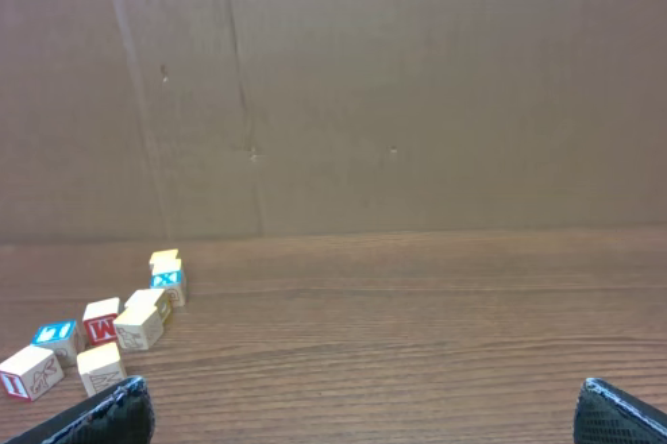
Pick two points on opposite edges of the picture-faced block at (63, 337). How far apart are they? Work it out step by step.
True size ≈ 2.9 cm
Edge pixels: (54, 350), (75, 322)
Size in the image = sqrt((75 - 54)^2 + (350 - 322)^2) = 35 px
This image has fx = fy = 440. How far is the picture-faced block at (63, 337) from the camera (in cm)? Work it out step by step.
Distance = focal length * true size / size in the image = 440 * 2.9 / 35 = 36.5 cm
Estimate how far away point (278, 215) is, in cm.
63.5
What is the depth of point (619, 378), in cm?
34.9
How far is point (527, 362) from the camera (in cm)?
37.3
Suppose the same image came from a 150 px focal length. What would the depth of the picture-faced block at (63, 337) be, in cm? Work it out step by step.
Distance = focal length * true size / size in the image = 150 * 2.9 / 35 = 12.4 cm
